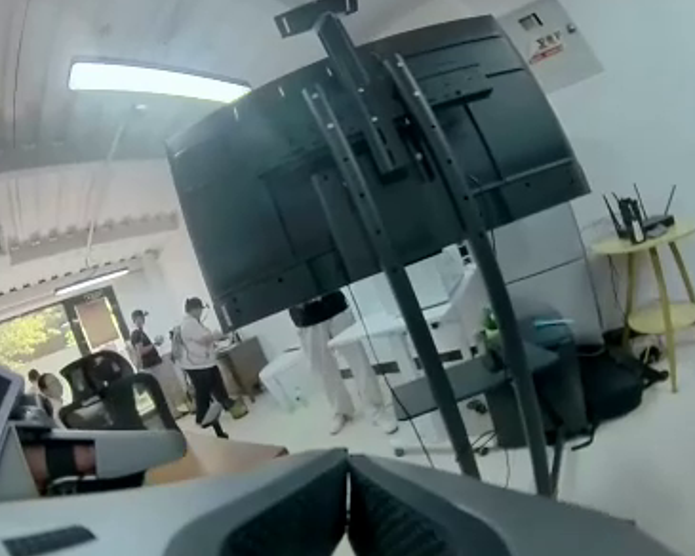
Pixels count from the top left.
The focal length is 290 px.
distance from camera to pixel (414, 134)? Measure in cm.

Looking through the camera, pixel (414, 134) is about 70.4cm away.

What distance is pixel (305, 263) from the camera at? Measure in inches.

In this image, the depth of pixel (305, 263) is roughly 30.1in.

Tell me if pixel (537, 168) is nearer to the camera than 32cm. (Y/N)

N.

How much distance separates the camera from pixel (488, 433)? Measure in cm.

Pixel (488, 433) sits 126.1cm from the camera.

